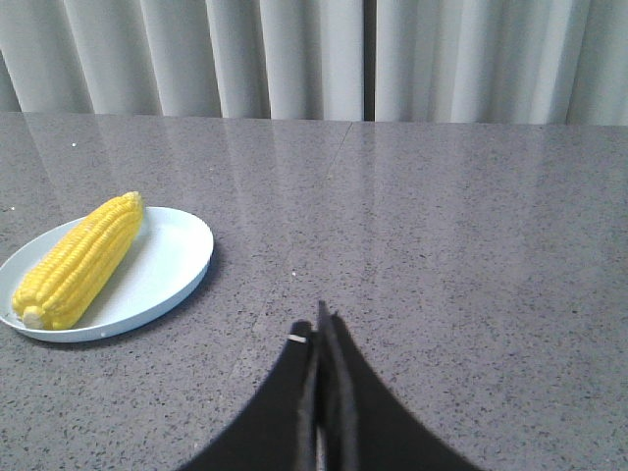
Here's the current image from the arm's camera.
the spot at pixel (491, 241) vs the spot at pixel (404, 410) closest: The spot at pixel (404, 410).
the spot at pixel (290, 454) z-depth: 64 millimeters.
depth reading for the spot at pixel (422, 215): 500 millimeters.
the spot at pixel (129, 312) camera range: 390 millimeters.
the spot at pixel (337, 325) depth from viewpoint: 109 millimeters.
